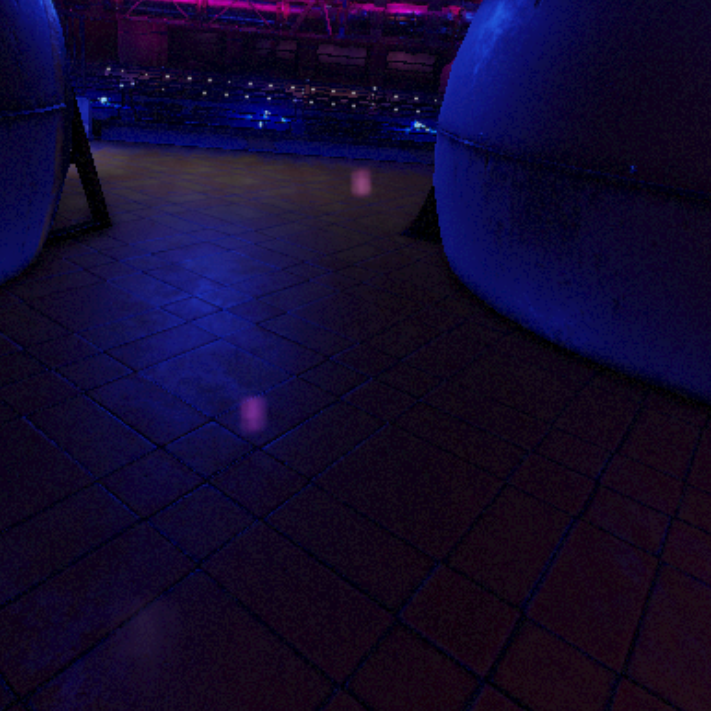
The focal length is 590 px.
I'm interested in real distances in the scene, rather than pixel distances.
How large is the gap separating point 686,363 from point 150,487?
426cm

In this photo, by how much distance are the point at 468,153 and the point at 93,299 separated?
4098 mm

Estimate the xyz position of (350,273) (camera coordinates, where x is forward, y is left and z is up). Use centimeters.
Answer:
(709, 7, 103)

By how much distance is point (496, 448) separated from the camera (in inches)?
168

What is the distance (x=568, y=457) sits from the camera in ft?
14.1

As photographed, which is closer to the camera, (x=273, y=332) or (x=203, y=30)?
(x=273, y=332)

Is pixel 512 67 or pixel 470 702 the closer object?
pixel 470 702

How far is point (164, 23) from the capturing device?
115ft

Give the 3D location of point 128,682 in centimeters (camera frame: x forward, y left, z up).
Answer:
(250, 93, -129)

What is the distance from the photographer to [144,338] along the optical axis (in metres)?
5.02

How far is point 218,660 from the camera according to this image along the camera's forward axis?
264 centimetres

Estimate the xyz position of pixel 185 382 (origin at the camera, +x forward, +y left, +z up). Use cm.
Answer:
(449, 132, -18)

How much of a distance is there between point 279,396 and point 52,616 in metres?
2.13

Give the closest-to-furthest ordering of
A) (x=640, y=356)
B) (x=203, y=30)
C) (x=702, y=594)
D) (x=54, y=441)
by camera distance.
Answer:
(x=702, y=594) < (x=54, y=441) < (x=640, y=356) < (x=203, y=30)

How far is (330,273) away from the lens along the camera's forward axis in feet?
23.0

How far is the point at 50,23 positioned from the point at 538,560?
6083 mm

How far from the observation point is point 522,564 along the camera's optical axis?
3.36 m

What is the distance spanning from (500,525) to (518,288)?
2.98 meters

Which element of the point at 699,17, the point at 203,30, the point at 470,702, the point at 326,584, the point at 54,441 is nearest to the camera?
the point at 470,702

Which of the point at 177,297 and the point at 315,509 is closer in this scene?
the point at 315,509

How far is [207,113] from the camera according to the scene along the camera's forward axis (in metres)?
25.6

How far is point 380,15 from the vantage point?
94.5 ft

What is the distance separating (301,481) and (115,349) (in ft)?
7.07
